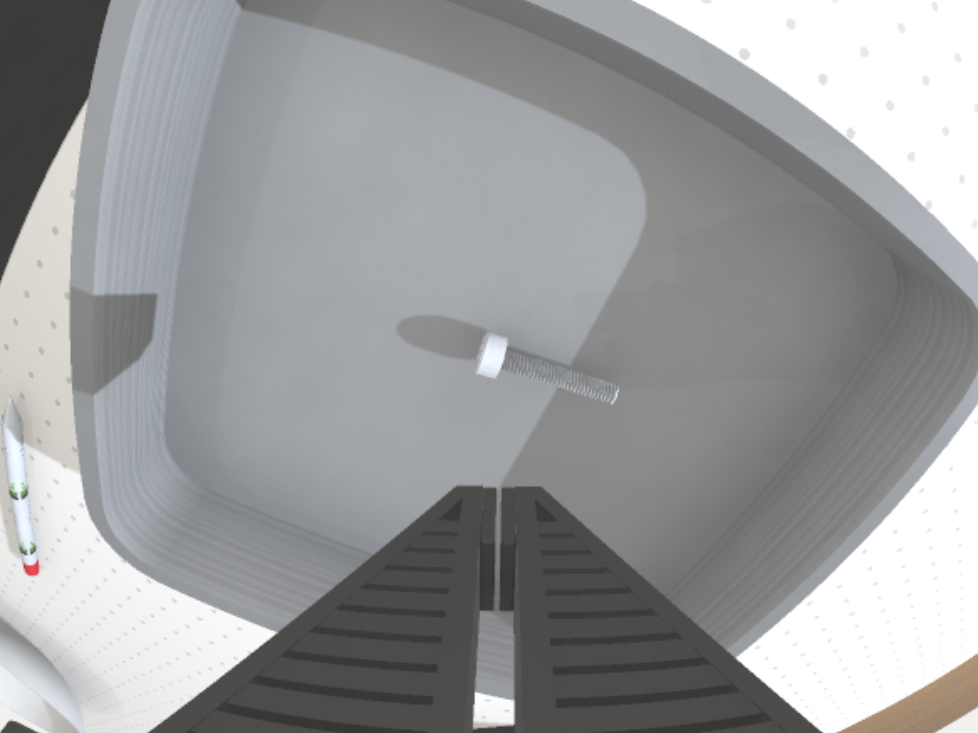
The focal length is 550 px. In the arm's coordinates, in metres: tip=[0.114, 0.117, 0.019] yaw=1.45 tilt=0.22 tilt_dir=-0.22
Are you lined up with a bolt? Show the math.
Bolt: at (539, 369)
Going straight down, the gripper lands at: (505, 365)
Gap right in the image ≈ 0.009 m
Gap up in the image ≈ 0.002 m
Image right, in the arm's axes = (cos(yaw), sin(yaw)) = (cos(1.45), sin(1.45)) = (0.121, 0.993)
Image up, in the arm's axes = (-sin(yaw), cos(yaw)) = (-0.993, 0.121)
Move = gap right · image right + gap up · image up = 0.009 · (0.121, 0.993) + 0.002 · (-0.993, 0.121) = (-0.001, 0.009) m
New position = tip + move = (0.114, 0.117) + (-0.001, 0.009) = (0.113, 0.126) m
Distance to move = √((-0.001)² + 0.009²) = 0.009 m
Lined up (within 0.02 m)? 0.009 < 0.02, so yes
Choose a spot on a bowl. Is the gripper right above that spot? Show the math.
Bowl: at (14, 660)
Going straight down, the gripper lands at: (505, 365)
Gap right in the image ≈ -0.362 m
Gap up in the image ≈ -0.238 m
Image right, in the arm's axes = (cos(yaw), sin(yaw)) = (cos(1.45), sin(1.45)) = (0.121, 0.993)
Image up, in the arm's axes = (-sin(yaw), cos(yaw)) = (-0.993, 0.121)
Move = gap right · image right + gap up · image up = -0.362 · (0.121, 0.993) + (-0.238) · (-0.993, 0.121) = (0.193, -0.388) m
New position = tip + move = (0.114, 0.117) + (0.193, -0.388) = (0.307, -0.271) m
Distance to move = √(0.193² + (-0.388)²) = 0.433 m
Lined up (within 0.02 m)? 0.433 ≥ 0.02, so no
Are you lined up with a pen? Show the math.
Pen: at (19, 485)
Going straight down, the gripper lands at: (505, 365)
Gap right in the image ≈ -0.230 m
Gap up in the image ≈ -0.065 m
Image right, in the arm's axes = (cos(yaw), sin(yaw)) = (cos(1.45), sin(1.45)) = (0.121, 0.993)
Image up, in the arm's axes = (-sin(yaw), cos(yaw)) = (-0.993, 0.121)
Move = gap right · image right + gap up · image up = -0.230 · (0.121, 0.993) + (-0.065) · (-0.993, 0.121) = (0.037, -0.236) m
New position = tip + move = (0.114, 0.117) + (0.037, -0.236) = (0.151, -0.119) m
Distance to move = √(0.037² + (-0.236)²) = 0.239 m
Lined up (within 0.02 m)? 0.239 ≥ 0.02, so no
